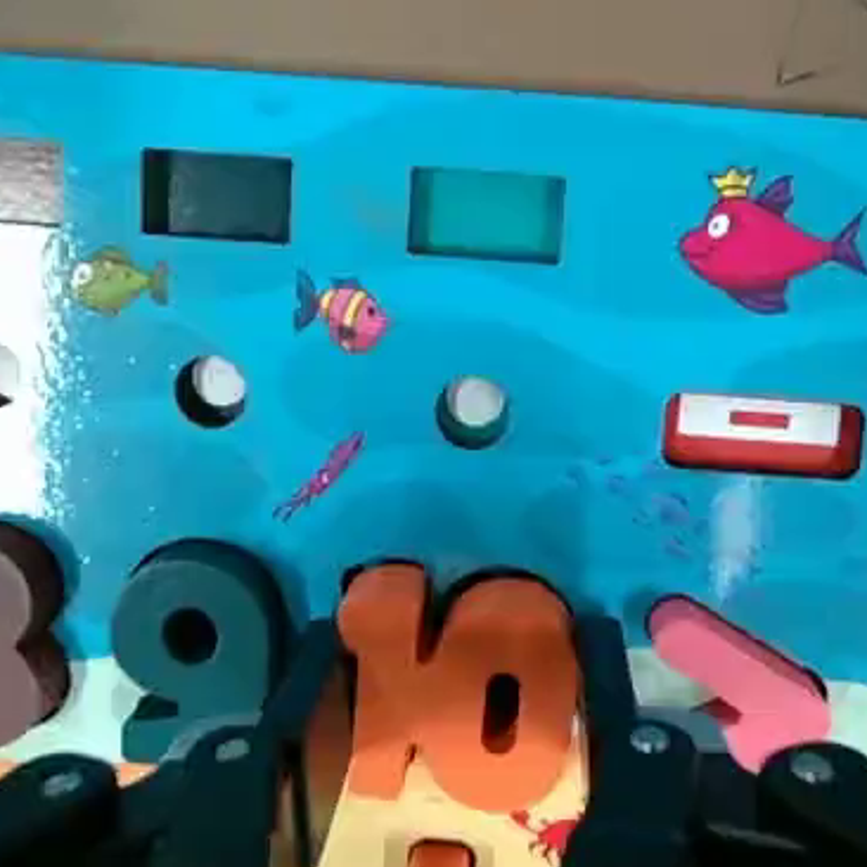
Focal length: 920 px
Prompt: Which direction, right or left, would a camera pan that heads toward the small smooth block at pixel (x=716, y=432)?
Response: Right.

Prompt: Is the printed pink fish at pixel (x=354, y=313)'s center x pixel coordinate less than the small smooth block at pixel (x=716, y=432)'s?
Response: Yes.

